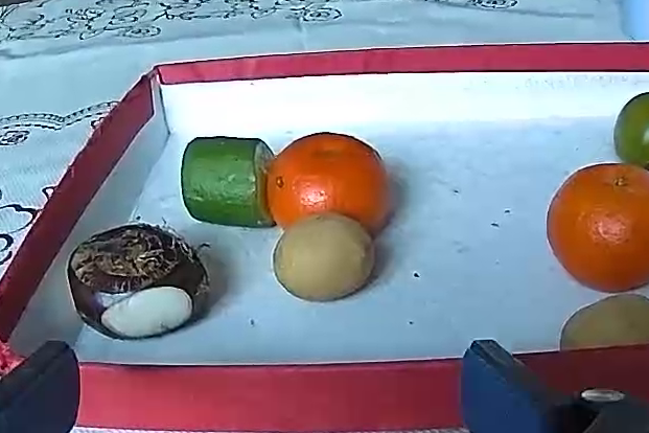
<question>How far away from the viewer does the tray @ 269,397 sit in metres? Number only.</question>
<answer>0.190</answer>
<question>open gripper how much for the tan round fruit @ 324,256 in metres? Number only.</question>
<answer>0.032</answer>
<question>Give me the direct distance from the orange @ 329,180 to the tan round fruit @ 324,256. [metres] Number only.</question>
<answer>0.033</answer>
